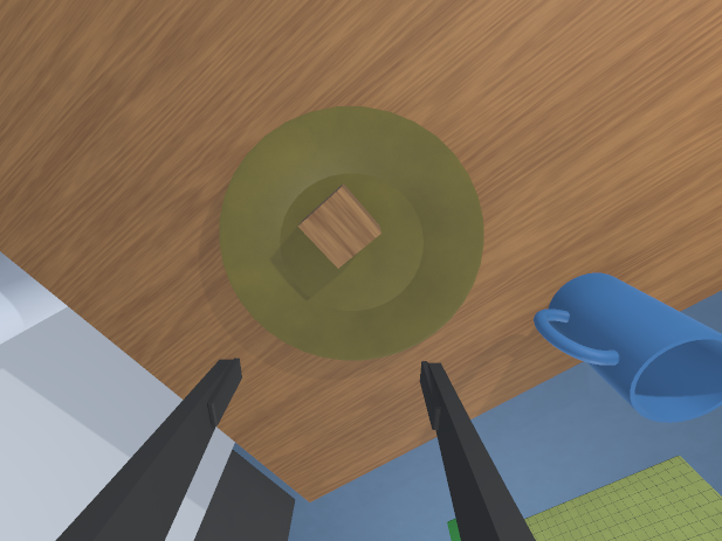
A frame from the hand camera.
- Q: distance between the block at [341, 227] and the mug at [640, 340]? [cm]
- ~21 centimeters.
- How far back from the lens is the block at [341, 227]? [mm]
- ~241 millimeters.
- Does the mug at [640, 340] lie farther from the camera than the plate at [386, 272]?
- No.
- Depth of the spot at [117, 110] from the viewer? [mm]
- ~236 millimeters.
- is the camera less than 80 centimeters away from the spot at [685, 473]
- No.
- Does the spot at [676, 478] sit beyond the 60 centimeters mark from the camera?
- Yes.
